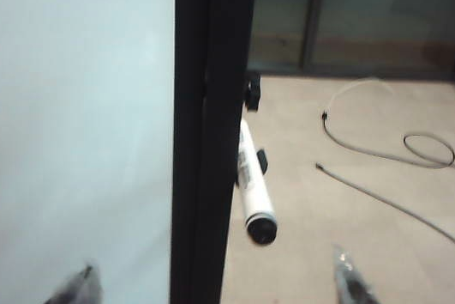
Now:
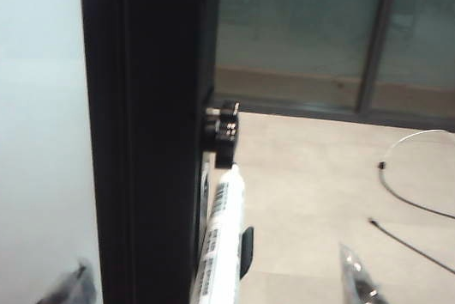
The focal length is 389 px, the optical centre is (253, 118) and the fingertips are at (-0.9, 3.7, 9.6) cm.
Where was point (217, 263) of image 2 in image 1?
[250, 167]
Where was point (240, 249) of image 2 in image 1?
[258, 161]
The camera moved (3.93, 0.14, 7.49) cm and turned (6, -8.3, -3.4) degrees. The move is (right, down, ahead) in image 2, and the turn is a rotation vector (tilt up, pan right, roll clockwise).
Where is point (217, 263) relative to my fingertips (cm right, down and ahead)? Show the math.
Match in image 1: (250, 167)
Lens distortion: small
Corrected for the turn = (250, 167) rotated by (-6, 8.3, 3.4) degrees = (303, 211)
Shift in x = 303 − 217 = 86 px
Pixels from centre = 303 − 253 = 50 px
Depth = (focal length × move right − pixels from centre × move ahead) ÷ shift = (389 × 3.93 − 50 × 7.49) ÷ 86 = (1528.77 − 374.5) ÷ 86 = 1154.27 ÷ 86 = 13.4 cm
Right of the camera = (x − centre x) × depth ÷ focal length = (217 − 253) × 13.4 ÷ 389 = -1.2 cm
Down from the camera = (y − centre y) × depth ÷ focal length = (263 − 118) × 13.4 ÷ 389 = 5.0 cm
From the fingertips = (right, down, depth) − fingertips = (-1.2, 5.0, 13.4) − (-0.9, 3.7, 9.6) = (-0.3, 1.3, 3.8) cm
Between the fingers? no
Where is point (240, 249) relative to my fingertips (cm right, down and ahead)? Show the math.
Match in image 1: (258, 161)
Lens distortion: small
Corrected for the turn = (258, 161) rotated by (-6, 8.3, 3.4) degrees = (312, 206)
Shift in x = 312 − 240 = 72 px
Pixels from centre = 312 − 253 = 59 px
Depth = (focal length × move right − pixels from centre × move ahead) ÷ shift = (389 × 3.93 − 59 × 7.49) ÷ 72 = (1528.77 − 441.91) ÷ 72 = 1086.86 ÷ 72 = 15.1 cm
Right of the camera = (x − centre x) × depth ÷ focal length = (240 − 253) × 15.1 ÷ 389 = -0.5 cm
Down from the camera = (y − centre y) × depth ÷ focal length = (249 − 118) × 15.1 ÷ 389 = 5.1 cm
From the fingertips = (right, down, depth) − fingertips = (-0.5, 5.1, 15.1) − (-0.9, 3.7, 9.6) = (0.4, 1.4, 5.5) cm
Between the fingers? no
